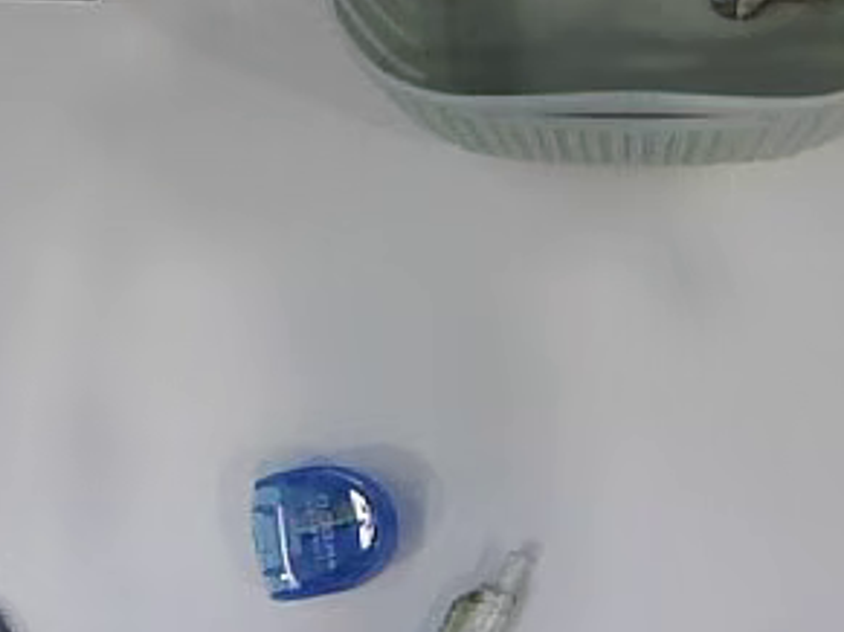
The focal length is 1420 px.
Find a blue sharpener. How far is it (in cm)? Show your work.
Position in the image: (323, 529)
Edge pixels: (253, 531), (404, 531)
Span in pixels = 404 - 253 = 151 px
Real span: about 4.3 cm
Depth = focal length * real span / span in pixels = 1420 * 4.3 / 151 = 40.4 cm
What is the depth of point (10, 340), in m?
0.44
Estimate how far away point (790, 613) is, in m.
0.39
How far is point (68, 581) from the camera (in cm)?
42.8
